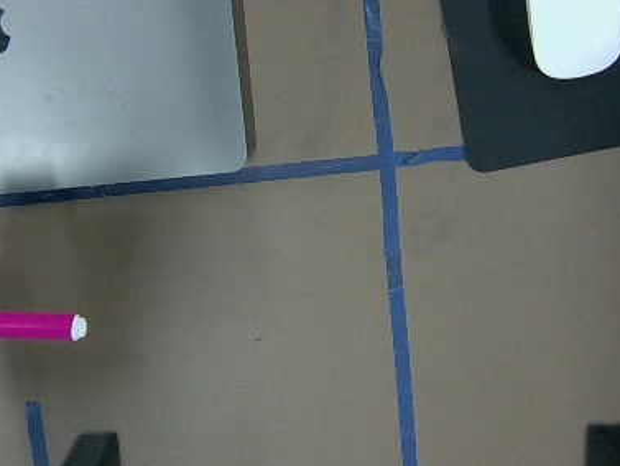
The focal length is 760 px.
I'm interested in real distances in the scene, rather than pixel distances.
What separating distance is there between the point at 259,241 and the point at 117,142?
11.0cm

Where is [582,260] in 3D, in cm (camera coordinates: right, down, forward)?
(17.9, 1.8, 50.9)

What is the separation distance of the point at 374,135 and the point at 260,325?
0.145 metres

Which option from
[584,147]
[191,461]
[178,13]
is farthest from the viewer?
[191,461]

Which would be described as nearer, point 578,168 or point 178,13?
point 178,13

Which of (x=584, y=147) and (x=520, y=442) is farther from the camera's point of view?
(x=520, y=442)

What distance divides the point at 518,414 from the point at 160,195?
0.281 meters

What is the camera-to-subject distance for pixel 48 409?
20.44 inches

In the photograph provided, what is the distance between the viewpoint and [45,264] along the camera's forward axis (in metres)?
0.498

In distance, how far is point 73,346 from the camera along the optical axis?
51.1cm

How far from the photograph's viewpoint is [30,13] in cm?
46.0

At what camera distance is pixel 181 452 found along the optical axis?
0.528m

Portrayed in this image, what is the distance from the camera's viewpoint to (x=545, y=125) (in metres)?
0.489

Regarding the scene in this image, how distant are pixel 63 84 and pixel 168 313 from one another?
0.162 m

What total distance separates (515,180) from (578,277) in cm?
7.8

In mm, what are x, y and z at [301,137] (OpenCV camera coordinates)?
(-5, -61, 486)

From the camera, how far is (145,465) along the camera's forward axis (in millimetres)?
529

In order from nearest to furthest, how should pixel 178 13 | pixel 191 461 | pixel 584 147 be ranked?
pixel 178 13
pixel 584 147
pixel 191 461

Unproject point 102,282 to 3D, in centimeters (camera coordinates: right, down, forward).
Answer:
(-13.6, 3.2, 50.2)

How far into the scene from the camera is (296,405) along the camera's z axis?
0.524 m

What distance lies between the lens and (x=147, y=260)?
50.0cm

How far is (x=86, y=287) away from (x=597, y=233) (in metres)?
0.336

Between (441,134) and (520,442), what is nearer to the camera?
(441,134)
